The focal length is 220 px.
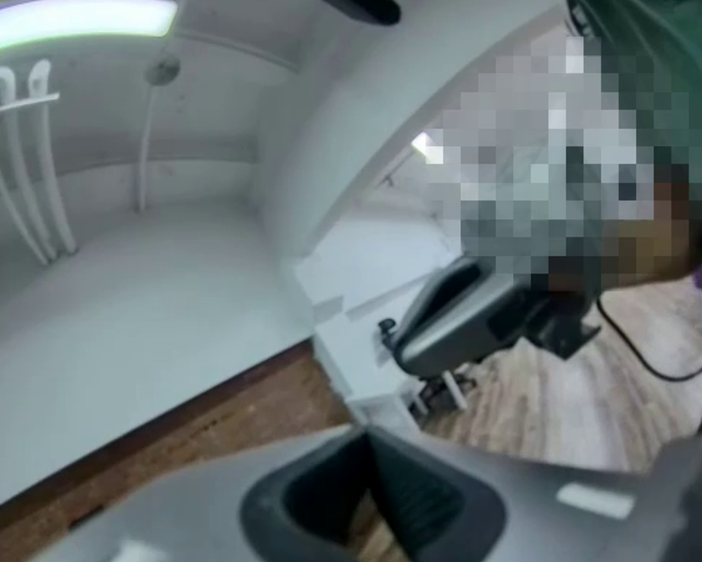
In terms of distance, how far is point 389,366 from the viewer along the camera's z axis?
6.366 feet

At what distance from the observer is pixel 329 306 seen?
80.51 inches

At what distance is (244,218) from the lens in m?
2.208

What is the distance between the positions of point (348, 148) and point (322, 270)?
3.629ft

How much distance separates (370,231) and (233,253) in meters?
2.293

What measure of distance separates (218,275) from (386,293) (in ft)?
6.768

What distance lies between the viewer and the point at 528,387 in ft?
4.760

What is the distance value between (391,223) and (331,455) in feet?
14.902

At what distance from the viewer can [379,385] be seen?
1591mm

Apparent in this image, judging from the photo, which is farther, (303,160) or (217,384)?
(303,160)

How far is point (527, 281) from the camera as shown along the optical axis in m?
0.097

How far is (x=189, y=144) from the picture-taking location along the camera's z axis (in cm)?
155.2

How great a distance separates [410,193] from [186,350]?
15.436ft

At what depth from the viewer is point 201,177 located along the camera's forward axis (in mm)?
1772

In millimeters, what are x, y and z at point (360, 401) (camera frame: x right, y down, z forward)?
(69, 944, 1557)

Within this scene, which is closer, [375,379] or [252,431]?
[252,431]

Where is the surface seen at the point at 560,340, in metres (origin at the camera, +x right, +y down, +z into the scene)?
(0.147, 0.036, 0.113)

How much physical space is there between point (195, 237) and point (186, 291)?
0.554m

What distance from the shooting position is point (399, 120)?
1182 millimetres

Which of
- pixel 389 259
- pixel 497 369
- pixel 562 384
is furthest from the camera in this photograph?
pixel 389 259

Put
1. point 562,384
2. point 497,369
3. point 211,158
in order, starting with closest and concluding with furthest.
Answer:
1. point 562,384
2. point 211,158
3. point 497,369

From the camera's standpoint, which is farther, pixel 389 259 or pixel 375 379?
pixel 389 259

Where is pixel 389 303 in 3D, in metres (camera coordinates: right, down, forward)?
(0.545, 0.314, 3.052)
